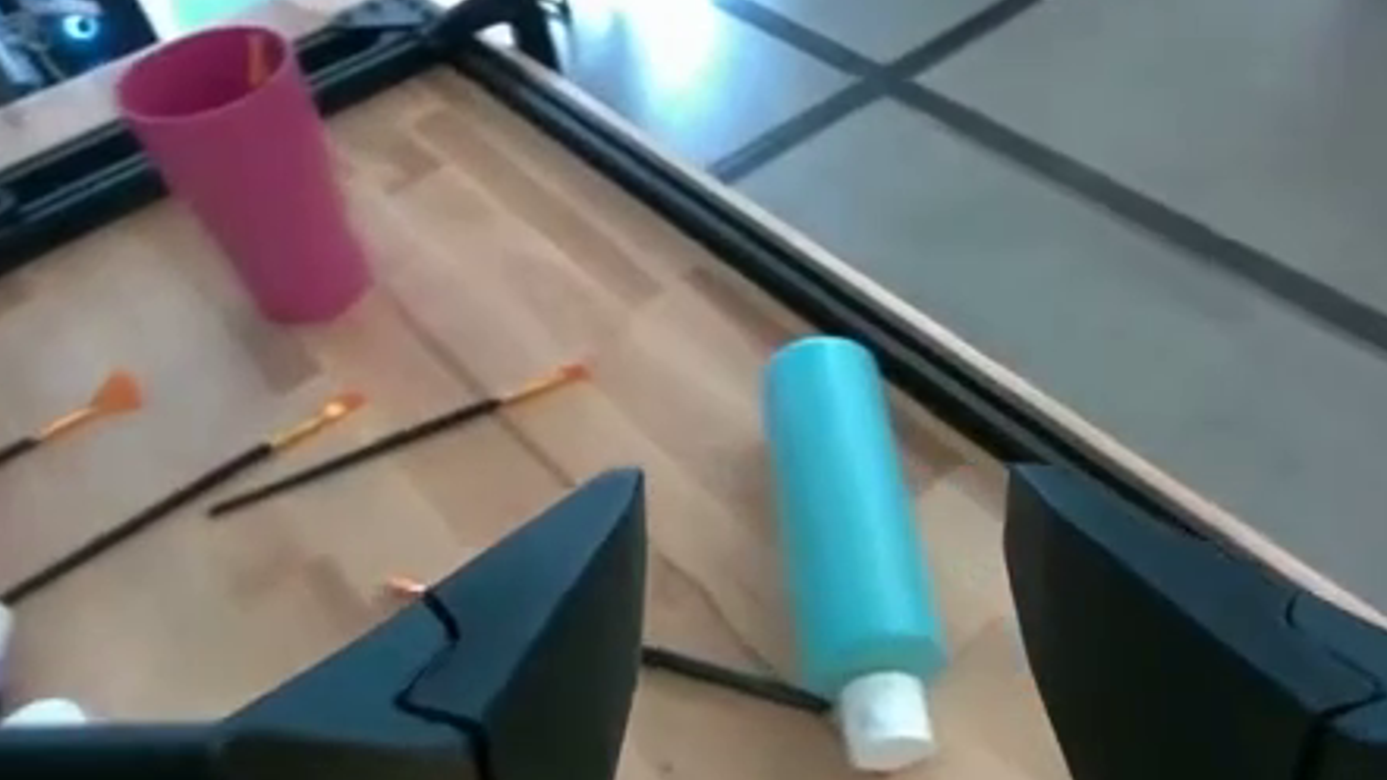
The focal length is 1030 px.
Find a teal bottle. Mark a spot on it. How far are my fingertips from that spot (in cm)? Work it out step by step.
Where the fingertips would meet: at (853, 518), depth ~ 10.9 cm
Teal bottle: at (847, 526), depth ~ 35.3 cm
Ahead = object depth - fingertip depth = 35.3 - 10.9 = 24.4 cm
Right of the fingertips ~ 2.2 cm
Down from the fingertips ~ 4.5 cm
Straight-line distance = sqrt(ahead**2 + right**2 + down**2) = sqrt(24.4**2 + 2.2**2 + 4.5**2) = 24.9 cm
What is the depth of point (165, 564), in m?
0.420
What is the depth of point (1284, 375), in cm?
150.1
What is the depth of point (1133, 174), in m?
1.839
